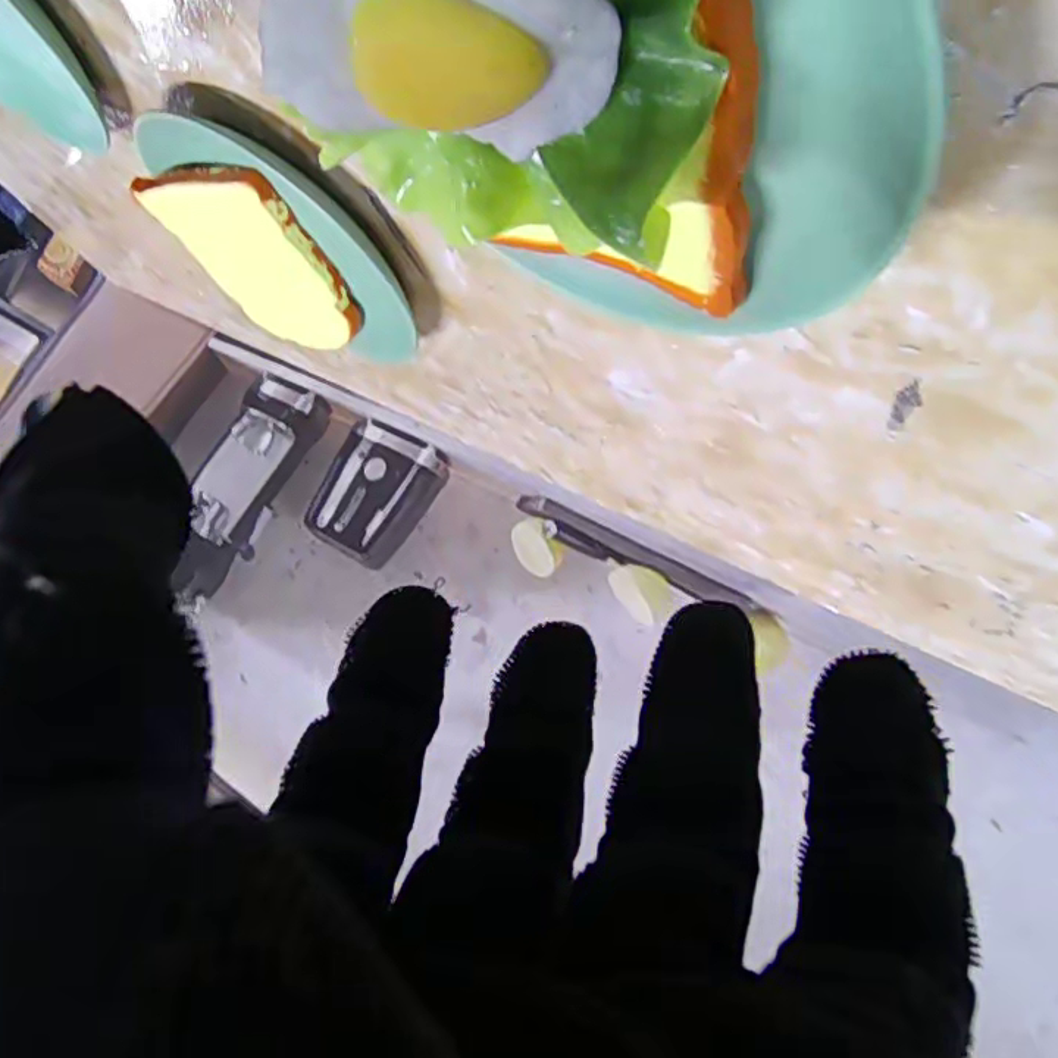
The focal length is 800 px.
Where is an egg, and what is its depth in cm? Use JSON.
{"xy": [481, 68], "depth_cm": 17.3}
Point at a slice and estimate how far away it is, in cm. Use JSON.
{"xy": [213, 203], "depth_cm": 41.7}
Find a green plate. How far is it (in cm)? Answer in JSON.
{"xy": [181, 141], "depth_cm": 38.9}
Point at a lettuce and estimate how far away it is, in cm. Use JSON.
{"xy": [592, 188], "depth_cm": 18.9}
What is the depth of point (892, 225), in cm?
17.3
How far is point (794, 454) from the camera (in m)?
0.330
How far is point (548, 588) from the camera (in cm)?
58.7
